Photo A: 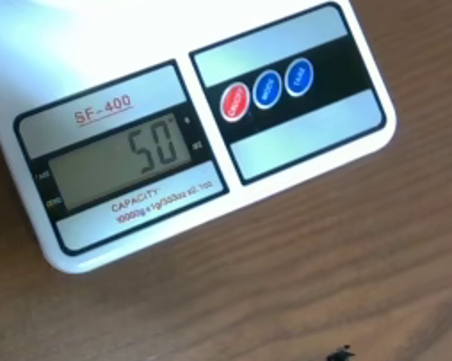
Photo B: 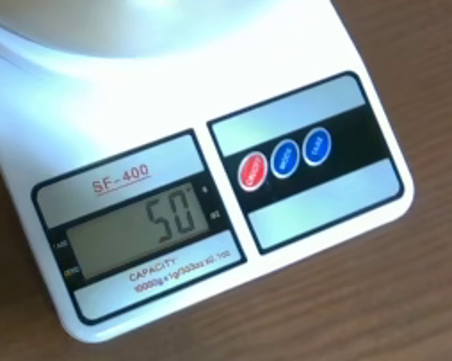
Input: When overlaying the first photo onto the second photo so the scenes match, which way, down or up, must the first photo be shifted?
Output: down
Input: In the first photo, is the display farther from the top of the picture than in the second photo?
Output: no
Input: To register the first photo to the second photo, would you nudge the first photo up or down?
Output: down
